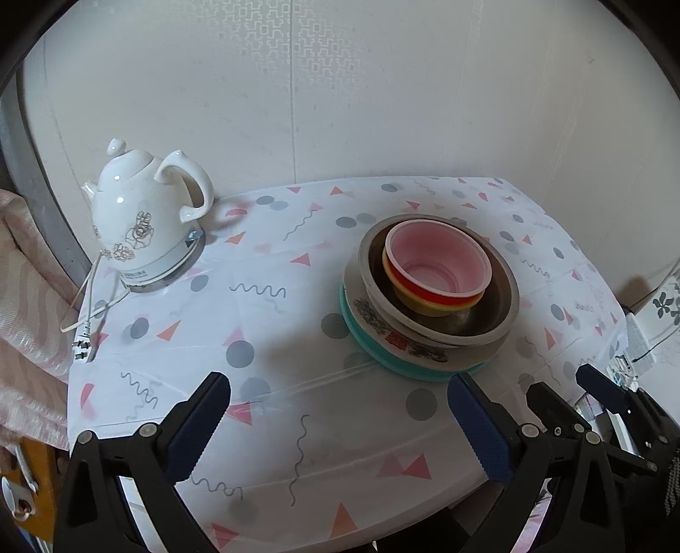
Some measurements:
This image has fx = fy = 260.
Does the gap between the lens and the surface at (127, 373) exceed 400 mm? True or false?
False
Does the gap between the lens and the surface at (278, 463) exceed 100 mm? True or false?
True
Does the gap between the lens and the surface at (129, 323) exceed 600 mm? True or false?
False
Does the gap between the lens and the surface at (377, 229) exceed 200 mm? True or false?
True
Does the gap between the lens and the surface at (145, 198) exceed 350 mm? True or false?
False
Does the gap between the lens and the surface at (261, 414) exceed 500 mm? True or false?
False
